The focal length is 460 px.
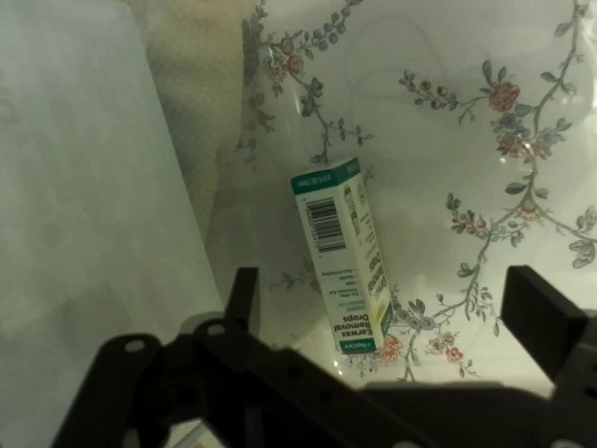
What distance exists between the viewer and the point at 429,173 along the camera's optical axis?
263 mm

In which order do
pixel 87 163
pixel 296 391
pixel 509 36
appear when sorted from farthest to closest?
pixel 509 36 > pixel 87 163 > pixel 296 391

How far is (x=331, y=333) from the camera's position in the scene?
30.3cm

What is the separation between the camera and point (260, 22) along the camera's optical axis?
27.0 cm

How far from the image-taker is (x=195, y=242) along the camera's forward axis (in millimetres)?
188

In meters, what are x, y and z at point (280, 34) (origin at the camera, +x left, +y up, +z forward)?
(0.011, 0.111, 0.269)

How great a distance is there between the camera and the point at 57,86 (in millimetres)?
144

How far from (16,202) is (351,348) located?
0.182m

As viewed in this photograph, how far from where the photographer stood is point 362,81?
0.262m

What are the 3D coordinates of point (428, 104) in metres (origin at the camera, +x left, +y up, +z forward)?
(-0.072, 0.066, 0.254)

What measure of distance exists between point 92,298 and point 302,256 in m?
0.166

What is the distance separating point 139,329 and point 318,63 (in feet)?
0.599

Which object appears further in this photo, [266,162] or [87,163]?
[266,162]

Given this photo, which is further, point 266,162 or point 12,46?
point 266,162

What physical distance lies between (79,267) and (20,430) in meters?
0.046

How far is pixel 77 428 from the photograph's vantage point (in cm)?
8.3

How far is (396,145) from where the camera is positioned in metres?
0.265

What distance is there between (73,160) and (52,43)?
0.038 metres

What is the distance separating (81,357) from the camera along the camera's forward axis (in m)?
0.137

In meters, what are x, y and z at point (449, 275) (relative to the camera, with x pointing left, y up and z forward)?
(-0.091, -0.031, 0.273)

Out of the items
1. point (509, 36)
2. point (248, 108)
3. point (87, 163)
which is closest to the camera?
point (87, 163)

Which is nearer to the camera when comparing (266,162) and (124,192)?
(124,192)

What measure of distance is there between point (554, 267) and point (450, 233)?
58mm
